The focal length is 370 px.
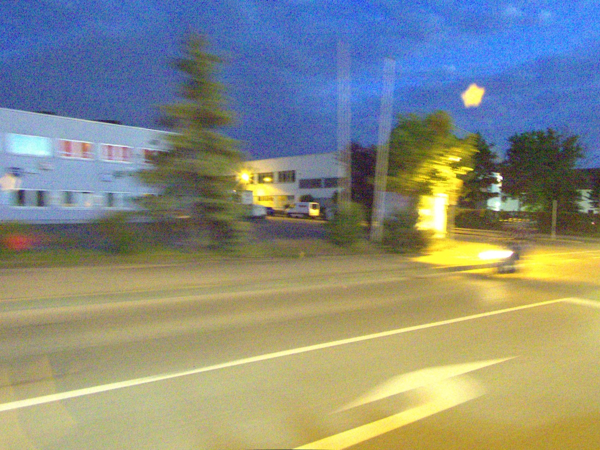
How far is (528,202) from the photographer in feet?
132

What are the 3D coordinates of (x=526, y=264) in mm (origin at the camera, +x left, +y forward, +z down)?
(-6566, 10883, 1101)

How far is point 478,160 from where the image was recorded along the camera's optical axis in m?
42.7

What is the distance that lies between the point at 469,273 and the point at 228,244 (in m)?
7.33

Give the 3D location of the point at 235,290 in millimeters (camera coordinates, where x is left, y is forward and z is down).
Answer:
(1346, 7631, 1301)

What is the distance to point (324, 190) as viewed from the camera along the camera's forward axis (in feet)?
194

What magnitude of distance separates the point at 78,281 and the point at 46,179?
19746 mm

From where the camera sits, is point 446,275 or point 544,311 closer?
point 544,311

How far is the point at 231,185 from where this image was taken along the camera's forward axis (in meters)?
10.2

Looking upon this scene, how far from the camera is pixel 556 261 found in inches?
601

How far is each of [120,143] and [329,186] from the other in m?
37.0

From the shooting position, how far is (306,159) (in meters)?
61.4

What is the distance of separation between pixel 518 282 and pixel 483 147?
39031 mm

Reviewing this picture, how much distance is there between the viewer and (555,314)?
635cm

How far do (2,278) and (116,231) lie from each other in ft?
8.55

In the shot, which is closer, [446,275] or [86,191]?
[446,275]

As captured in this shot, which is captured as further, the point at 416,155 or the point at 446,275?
the point at 416,155

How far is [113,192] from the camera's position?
83.3ft

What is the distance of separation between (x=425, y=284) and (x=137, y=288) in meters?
6.63

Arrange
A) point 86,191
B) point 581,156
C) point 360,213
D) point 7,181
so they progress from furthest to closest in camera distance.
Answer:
point 581,156 → point 86,191 → point 7,181 → point 360,213

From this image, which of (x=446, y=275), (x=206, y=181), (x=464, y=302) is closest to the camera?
(x=464, y=302)

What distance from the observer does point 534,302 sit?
7225 millimetres

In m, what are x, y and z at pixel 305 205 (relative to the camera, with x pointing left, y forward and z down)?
(-0.74, 53.56, -2.71)
